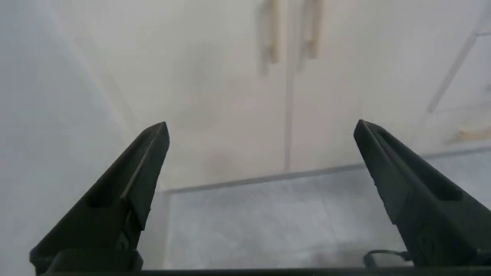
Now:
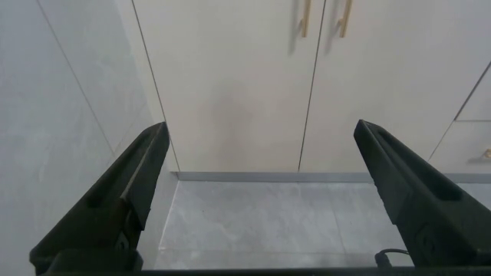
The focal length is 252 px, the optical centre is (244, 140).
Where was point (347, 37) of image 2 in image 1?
[319, 55]
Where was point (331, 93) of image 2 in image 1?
[309, 104]
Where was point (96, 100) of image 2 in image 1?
[75, 163]
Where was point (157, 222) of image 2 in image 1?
[159, 243]
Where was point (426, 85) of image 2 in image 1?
[401, 85]
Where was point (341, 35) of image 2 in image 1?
[312, 56]
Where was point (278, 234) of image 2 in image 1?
[274, 234]
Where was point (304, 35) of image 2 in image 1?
[274, 59]
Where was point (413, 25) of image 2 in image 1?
[384, 35]
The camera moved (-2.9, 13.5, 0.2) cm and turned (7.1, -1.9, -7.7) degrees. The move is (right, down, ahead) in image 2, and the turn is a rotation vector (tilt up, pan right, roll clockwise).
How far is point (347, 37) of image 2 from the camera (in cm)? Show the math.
Same point in image 1: (319, 55)
Lens distortion: small
With the camera's turn undone = (319, 55) rotated by (-7.1, 1.9, 7.7) degrees = (334, 99)
Disparity in y = 99 − 37 = 62 px
Pixels from centre = 99 − 140 = -41 px
Depth = (focal length × move down − pixels from centre × move ahead) ÷ disparity = (252 × 13.5 − (-41) × 0.2) ÷ 62 = (3402 − (-8.2)) ÷ 62 = 3410.2 ÷ 62 = 55.0 cm
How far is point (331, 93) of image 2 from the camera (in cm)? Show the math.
Same point in image 1: (309, 104)
Lens distortion: small
With the camera's turn undone = (309, 104) rotated by (-7.1, 1.9, 7.7) degrees = (320, 145)
Disparity in y = 145 − 93 = 52 px
Pixels from centre = 145 − 140 = 5 px
Depth = (focal length × move down − pixels from centre × move ahead) ÷ disparity = (252 × 13.5 − 5 × 0.2) ÷ 52 = (3402 − 1) ÷ 52 = 3401 ÷ 52 = 65.4 cm
